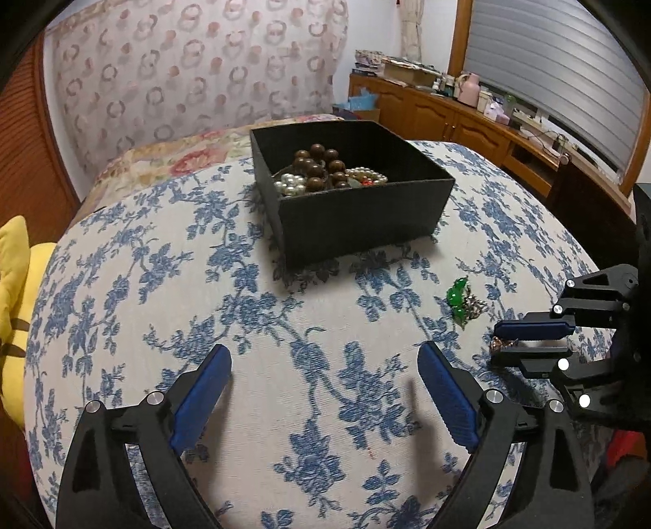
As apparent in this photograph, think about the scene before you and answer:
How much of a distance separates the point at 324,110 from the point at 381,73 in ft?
1.995

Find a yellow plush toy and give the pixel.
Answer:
(16, 285)

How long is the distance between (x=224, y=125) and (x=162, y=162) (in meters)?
0.989

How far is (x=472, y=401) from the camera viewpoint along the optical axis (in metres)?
0.067

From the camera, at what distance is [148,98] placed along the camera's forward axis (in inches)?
43.32

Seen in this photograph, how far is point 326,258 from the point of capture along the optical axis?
171mm

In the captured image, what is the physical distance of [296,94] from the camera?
1.635 meters

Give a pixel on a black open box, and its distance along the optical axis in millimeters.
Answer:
[366, 216], 151 millimeters

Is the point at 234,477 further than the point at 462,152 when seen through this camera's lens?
No

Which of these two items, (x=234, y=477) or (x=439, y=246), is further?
(x=439, y=246)

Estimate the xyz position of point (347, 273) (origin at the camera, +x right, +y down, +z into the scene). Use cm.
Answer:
(1.5, -0.2, 16.7)

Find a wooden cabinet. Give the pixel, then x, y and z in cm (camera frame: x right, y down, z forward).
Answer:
(448,118), at (72.9, -93.9, 113.8)

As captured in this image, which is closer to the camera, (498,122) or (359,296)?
(359,296)

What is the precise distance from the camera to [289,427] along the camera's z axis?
0.346ft

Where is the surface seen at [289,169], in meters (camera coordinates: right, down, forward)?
(-0.034, -0.103, 0.222)

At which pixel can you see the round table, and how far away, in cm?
(163,326), 13.2 cm

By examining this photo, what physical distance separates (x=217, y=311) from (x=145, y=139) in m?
2.051

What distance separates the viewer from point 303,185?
17.3 cm

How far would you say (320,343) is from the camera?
0.135 meters

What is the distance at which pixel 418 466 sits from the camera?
9.3 centimetres

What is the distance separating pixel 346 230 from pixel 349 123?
5.43 inches

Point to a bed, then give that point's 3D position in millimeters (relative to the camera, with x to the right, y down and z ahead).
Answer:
[171, 159], at (-705, -538, 897)
